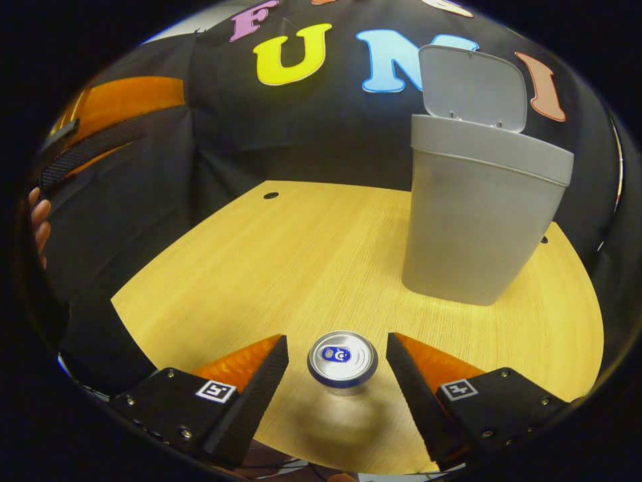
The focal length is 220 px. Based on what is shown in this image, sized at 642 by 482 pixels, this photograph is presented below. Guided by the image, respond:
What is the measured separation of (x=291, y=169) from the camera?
73.2 centimetres

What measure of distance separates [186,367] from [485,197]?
17.85 inches

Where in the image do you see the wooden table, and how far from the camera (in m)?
(281,261), 0.385 m

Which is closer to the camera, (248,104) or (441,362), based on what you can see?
(441,362)

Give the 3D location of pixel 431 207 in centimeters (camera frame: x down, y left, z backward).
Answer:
(-4.4, -12.5, -21.5)

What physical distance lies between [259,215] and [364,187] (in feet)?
1.109

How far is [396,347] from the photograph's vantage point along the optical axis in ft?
0.381

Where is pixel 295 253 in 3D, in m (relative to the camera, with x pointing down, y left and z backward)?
(0.027, 0.048, -0.400)

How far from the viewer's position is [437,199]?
0.668ft

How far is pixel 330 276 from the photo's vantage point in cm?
34.1

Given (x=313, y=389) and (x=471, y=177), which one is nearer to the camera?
(x=471, y=177)

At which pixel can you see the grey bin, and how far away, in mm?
(482, 214), 180 mm

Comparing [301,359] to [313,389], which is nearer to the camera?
[313,389]

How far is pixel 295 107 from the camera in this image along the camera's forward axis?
0.551 meters

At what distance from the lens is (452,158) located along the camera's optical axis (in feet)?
0.535

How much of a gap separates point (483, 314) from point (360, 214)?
36.7 cm

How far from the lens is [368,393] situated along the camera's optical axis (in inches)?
6.93

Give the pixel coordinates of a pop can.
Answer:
(342,356)

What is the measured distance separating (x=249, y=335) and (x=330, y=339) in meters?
0.171

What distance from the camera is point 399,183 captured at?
591mm
